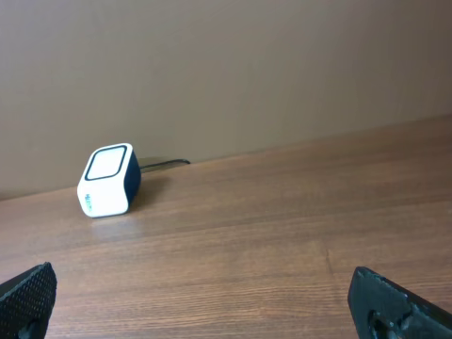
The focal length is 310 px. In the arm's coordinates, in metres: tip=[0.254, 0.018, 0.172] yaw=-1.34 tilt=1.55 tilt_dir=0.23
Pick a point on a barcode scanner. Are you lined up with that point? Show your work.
Barcode scanner: pixel (108, 181)
Going straight down, the gripper lands: below the image
Error right in the image: about -0.194 m
Error up in the image: about 0.381 m
Image right, in the arm's axes = (cos(yaw), sin(yaw)) = (cos(-1.34), sin(-1.34)) = (0.229, -0.973)
Image up, in the arm's axes = (-sin(yaw), cos(yaw)) = (0.973, 0.229)
Move = error right * image right + error up * image up = -0.194 * (0.229, -0.973) + 0.381 * (0.973, 0.229) = (0.326, 0.276) m
Target = tip + move = (0.254, 0.018) + (0.326, 0.276) = (0.580, 0.294) m
Length of the move = sqrt(0.326^2 + 0.276^2) = 0.427 m
Lined up (within 0.02 m)? 0.427 >= 0.02, so no
